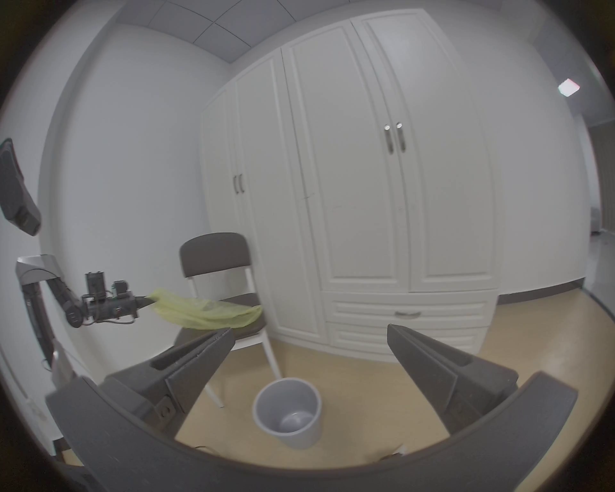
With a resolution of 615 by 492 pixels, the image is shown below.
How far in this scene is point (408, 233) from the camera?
56.2 cm

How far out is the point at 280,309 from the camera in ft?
3.157

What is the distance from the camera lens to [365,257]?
25.91 inches

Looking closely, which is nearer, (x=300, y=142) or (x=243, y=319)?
(x=243, y=319)

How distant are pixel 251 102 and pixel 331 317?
4.039ft

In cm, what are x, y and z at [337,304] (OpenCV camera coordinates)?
(14.3, 27.6, 76.7)

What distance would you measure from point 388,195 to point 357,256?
0.896 feet

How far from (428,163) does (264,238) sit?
814 millimetres

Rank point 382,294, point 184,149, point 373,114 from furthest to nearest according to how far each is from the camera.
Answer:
1. point 184,149
2. point 382,294
3. point 373,114

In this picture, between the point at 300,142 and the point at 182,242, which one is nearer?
the point at 300,142

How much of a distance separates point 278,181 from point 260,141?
0.248m

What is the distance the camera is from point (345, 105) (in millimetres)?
533

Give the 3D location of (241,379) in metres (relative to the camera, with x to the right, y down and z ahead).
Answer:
(-0.374, 0.750, 0.743)

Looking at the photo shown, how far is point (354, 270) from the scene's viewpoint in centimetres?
69.5

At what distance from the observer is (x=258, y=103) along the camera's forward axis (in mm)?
690

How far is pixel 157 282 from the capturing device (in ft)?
2.868

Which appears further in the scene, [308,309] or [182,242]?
[182,242]

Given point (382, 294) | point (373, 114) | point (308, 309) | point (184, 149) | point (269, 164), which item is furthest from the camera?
point (184, 149)

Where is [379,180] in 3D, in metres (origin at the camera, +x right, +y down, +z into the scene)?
(0.267, -0.244, 0.564)

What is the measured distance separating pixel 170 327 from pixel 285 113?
4.989 ft

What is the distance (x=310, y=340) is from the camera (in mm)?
918

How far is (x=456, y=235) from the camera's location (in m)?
0.478
